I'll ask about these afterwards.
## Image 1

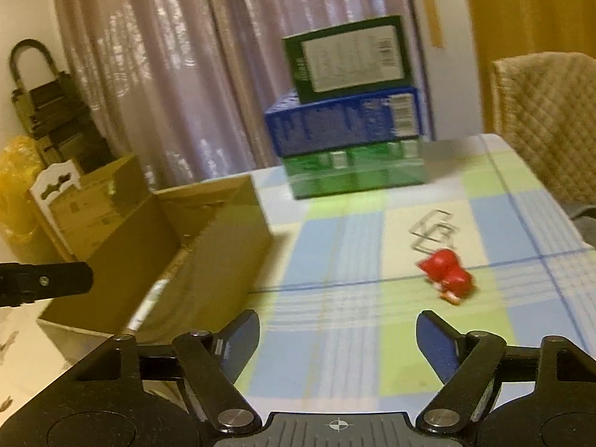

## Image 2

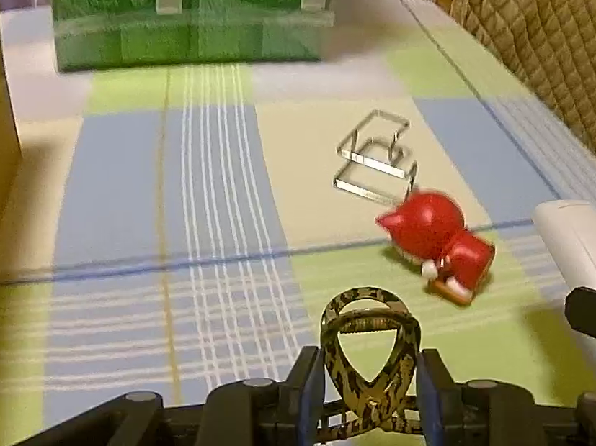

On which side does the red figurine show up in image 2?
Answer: right
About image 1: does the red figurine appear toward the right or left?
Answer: right
